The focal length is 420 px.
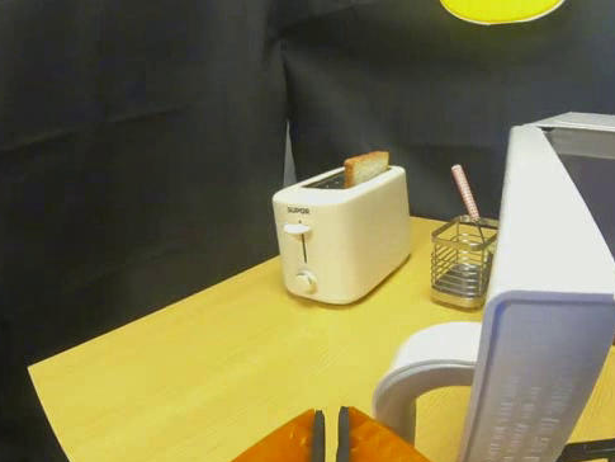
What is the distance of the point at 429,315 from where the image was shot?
497 mm

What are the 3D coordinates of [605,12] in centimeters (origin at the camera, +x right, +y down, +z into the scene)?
(46.4, -41.7, 44.5)

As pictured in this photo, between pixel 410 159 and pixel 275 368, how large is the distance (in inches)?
23.38

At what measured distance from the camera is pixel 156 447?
31.7cm

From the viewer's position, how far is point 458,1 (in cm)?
64.6

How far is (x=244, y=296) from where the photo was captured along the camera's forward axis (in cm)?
62.6

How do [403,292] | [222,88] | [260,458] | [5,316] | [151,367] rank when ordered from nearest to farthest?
[260,458] → [151,367] → [403,292] → [5,316] → [222,88]

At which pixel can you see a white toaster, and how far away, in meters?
(341, 244), 0.510 meters

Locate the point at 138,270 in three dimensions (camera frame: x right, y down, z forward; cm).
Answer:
(-37.2, 9.6, 85.7)

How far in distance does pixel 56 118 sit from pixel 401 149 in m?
0.713

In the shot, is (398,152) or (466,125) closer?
(466,125)

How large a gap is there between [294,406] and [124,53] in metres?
0.808

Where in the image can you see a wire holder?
(462, 262)

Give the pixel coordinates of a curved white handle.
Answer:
(411, 371)

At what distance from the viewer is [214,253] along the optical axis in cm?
97.2

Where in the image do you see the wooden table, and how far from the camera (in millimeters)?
(227,373), 433 millimeters

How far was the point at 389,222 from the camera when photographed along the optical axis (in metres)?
0.601

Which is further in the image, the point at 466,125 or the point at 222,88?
the point at 222,88

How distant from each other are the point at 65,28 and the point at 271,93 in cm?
53.8

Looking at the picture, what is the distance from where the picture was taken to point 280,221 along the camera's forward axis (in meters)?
0.526

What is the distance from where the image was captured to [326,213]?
1.614 ft
